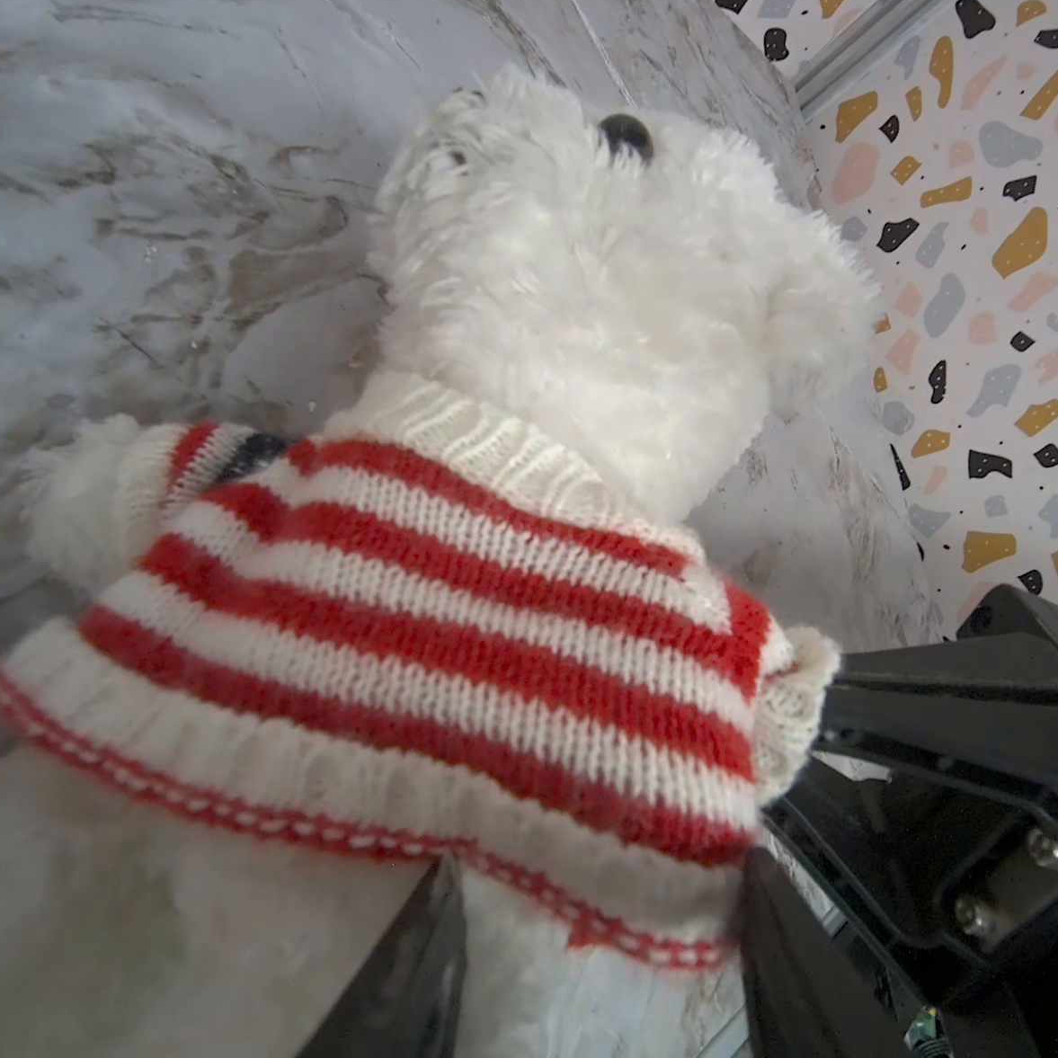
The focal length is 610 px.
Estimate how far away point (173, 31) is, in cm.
20.6
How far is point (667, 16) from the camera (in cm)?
49.4
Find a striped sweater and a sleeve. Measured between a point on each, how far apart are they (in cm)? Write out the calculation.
Striped sweater: at (404, 651), depth ~ 9.5 cm
Sleeve: at (800, 655), depth ~ 11.9 cm
Difference in the image plane ~ 7.0 cm
Depth difference = 11.9 - 9.5 = 2.4 cm
Straight-line distance = sqrt(difference in the image plane**2 + depth difference**2) = sqrt(7.0**2 + 2.4**2) = 7.4 cm
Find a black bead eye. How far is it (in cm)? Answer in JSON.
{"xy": [626, 134], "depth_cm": 14.6}
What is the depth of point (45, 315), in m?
0.163
